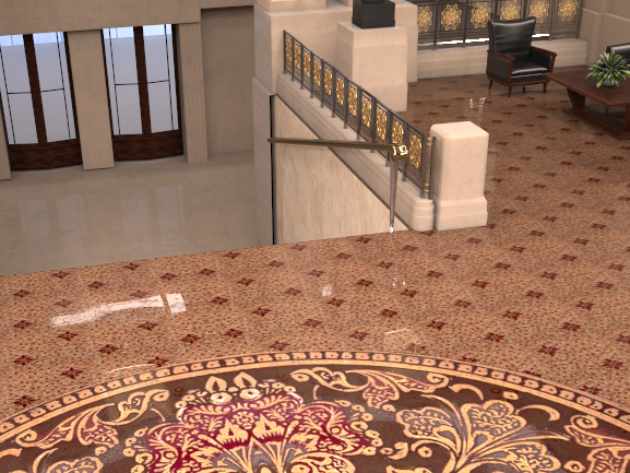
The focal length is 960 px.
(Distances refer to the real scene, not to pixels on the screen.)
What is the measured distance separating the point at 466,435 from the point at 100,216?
12.6 meters

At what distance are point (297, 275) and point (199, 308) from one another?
91 cm

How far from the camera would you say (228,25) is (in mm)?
19716

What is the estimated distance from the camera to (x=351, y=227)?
33.1ft

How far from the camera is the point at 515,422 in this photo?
5.64 meters

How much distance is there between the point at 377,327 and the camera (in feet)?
22.1

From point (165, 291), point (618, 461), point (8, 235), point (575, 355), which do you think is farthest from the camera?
point (8, 235)

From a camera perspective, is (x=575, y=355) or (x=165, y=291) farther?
(x=165, y=291)

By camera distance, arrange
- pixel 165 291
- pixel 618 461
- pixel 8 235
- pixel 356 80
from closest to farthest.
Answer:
pixel 618 461 < pixel 165 291 < pixel 356 80 < pixel 8 235

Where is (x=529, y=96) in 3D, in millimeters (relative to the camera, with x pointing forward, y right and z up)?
(12523, 2653, 1708)

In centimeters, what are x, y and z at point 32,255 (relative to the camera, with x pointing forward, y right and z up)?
(1556, -462, -29)

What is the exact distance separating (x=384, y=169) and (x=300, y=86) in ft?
10.5

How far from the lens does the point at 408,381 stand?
6070mm

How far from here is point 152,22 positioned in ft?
61.1

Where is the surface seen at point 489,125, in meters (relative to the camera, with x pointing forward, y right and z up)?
(11.38, 1.98, 1.24)

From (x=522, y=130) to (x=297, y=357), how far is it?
5.72 meters

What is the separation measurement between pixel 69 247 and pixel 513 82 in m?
7.65

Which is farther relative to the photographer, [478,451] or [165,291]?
[165,291]

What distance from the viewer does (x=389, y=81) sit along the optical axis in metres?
11.8

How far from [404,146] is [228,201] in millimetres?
10099

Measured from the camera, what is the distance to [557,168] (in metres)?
9.91

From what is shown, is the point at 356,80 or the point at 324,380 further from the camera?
the point at 356,80

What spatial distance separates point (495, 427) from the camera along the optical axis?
18.3 ft
